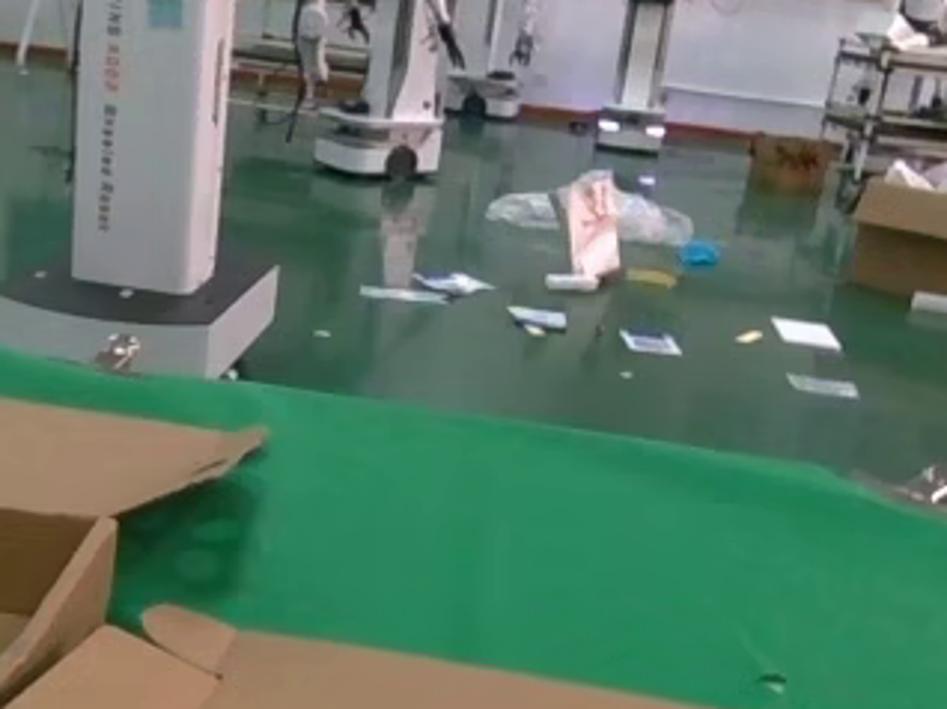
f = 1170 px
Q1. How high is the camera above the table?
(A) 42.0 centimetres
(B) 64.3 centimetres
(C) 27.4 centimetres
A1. C

